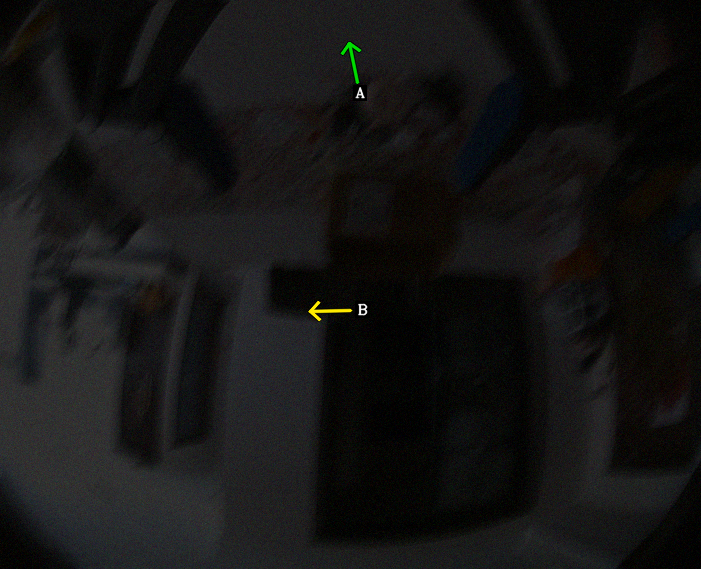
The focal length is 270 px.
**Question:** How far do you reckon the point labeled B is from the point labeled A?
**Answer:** 92.4 centimeters

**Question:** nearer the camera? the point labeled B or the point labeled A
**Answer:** The point labeled A

